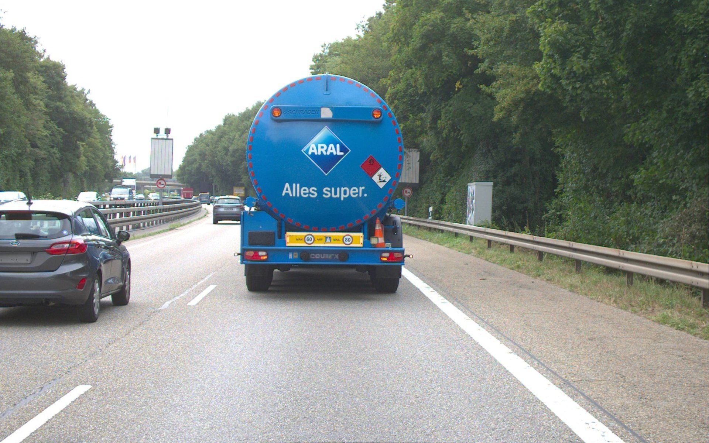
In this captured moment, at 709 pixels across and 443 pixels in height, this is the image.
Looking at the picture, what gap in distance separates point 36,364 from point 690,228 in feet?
57.6

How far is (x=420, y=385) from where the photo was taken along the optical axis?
1039 centimetres

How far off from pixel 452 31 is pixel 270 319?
32.9m

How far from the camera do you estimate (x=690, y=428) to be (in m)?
8.55

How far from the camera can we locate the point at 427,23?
4685 cm

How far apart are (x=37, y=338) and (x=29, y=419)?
5.10 m

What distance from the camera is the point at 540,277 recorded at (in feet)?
82.9

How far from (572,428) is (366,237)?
32.5 ft

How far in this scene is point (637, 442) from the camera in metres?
8.01

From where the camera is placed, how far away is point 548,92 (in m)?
33.4

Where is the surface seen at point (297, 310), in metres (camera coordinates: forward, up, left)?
(17.37, -1.27, 0.74)

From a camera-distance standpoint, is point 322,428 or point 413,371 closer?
point 322,428

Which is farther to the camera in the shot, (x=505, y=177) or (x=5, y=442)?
(x=505, y=177)

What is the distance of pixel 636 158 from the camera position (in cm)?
3370

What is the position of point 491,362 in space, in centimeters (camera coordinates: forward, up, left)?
(1193, -137, -131)

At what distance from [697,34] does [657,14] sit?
873 mm

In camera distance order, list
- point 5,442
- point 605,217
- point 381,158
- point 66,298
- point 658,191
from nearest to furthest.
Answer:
1. point 5,442
2. point 66,298
3. point 381,158
4. point 658,191
5. point 605,217

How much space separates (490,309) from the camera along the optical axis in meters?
17.7

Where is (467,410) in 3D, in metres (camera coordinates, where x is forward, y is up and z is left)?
(9.15, -1.39, -0.83)

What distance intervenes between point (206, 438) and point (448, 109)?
4531cm

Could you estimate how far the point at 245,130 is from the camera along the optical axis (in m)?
18.5

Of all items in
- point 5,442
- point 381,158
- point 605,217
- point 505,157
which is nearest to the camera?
point 5,442
